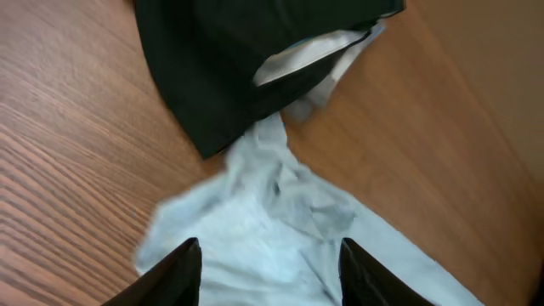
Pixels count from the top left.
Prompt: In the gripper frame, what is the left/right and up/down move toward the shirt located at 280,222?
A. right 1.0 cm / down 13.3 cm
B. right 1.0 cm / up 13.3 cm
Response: A

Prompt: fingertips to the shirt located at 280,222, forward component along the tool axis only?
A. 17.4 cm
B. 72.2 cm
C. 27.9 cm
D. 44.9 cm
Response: A

